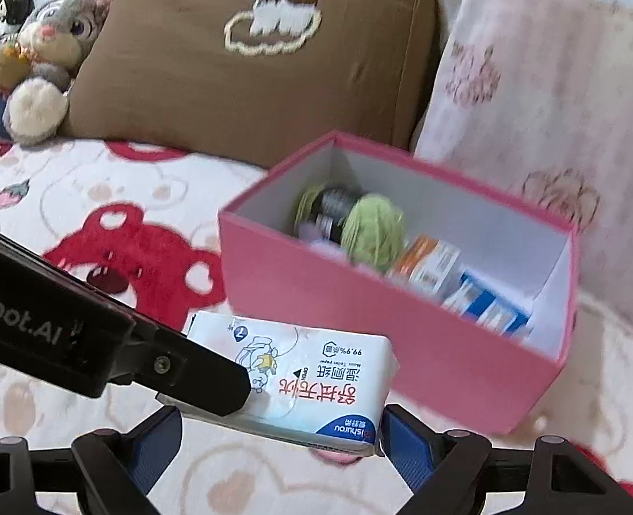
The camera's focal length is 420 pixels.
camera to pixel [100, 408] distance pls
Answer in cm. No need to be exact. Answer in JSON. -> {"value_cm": 30}
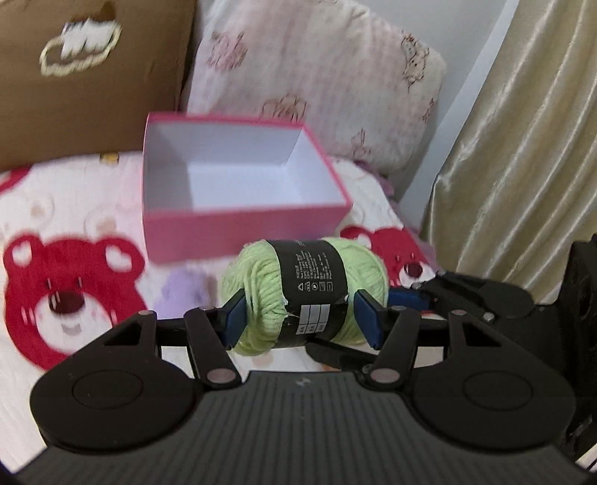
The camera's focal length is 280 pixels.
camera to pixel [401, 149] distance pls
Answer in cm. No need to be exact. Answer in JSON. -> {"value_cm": 70}
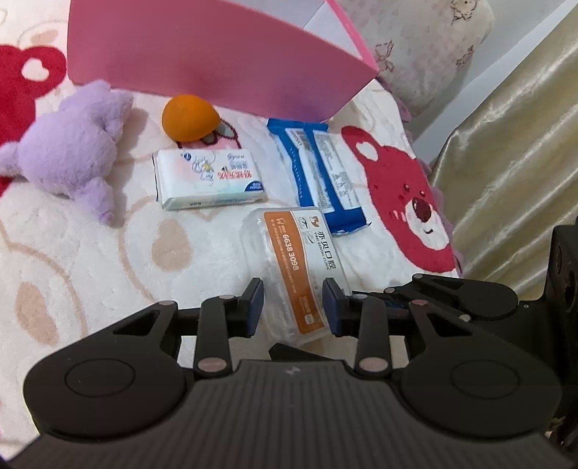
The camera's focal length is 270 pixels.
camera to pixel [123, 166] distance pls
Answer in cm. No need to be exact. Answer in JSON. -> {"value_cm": 17}
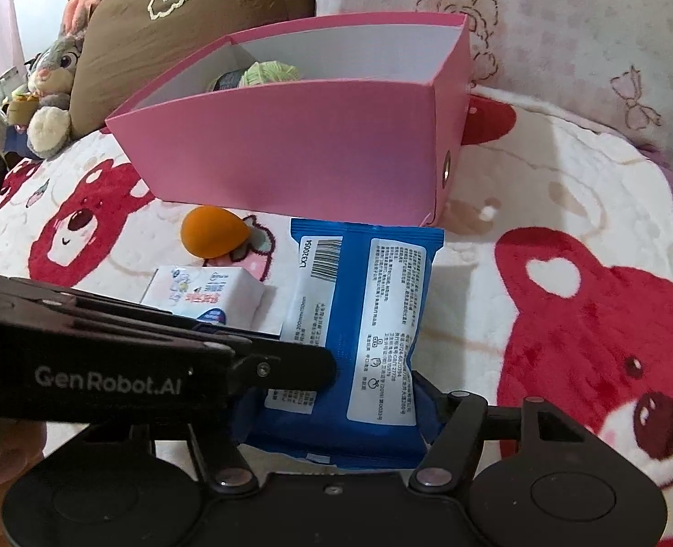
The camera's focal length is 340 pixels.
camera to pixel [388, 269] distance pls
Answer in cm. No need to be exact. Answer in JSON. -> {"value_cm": 15}
